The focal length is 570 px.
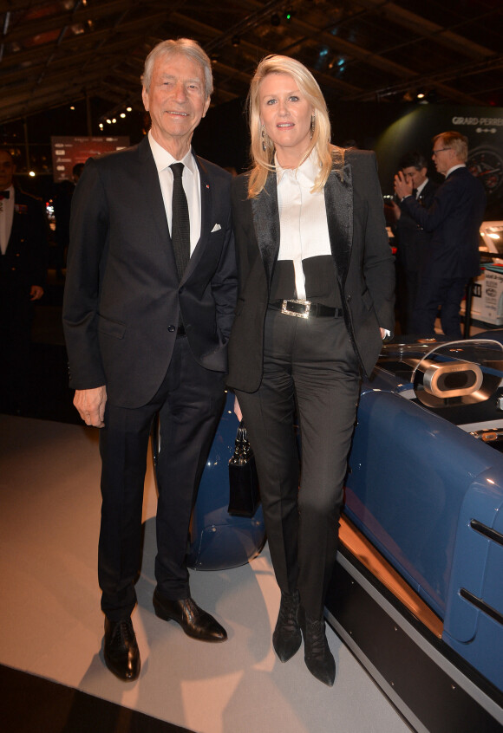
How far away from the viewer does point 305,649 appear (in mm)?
1855

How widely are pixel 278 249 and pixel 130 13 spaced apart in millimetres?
12453

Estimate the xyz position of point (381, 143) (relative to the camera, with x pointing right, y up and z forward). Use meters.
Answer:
(2.40, 4.14, 10.63)

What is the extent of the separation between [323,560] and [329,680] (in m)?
0.40

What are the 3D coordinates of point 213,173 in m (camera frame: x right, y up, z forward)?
(-0.12, 0.63, 1.87)

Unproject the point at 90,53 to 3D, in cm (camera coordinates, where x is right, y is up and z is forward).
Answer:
(-407, 794, 1453)

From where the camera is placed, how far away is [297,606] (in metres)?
1.93

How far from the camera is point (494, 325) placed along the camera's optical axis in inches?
253

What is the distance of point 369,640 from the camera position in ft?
5.79

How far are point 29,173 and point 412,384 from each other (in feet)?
78.1

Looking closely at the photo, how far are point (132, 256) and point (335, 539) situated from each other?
105 cm

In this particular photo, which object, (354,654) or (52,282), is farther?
(52,282)

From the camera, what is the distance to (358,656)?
1826 mm

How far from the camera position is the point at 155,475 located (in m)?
2.31

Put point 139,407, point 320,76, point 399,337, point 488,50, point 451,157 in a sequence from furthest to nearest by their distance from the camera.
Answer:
point 320,76 > point 488,50 > point 451,157 > point 399,337 > point 139,407

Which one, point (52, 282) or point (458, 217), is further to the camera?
point (52, 282)

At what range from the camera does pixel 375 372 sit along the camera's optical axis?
208 cm

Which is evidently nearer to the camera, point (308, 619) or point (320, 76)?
point (308, 619)

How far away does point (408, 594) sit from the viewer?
1801 millimetres

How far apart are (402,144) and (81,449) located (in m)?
9.17

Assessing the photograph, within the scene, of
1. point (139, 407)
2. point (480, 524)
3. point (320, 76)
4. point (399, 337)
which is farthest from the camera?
point (320, 76)

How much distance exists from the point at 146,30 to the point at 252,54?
2736 millimetres

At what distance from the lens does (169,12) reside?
1255cm
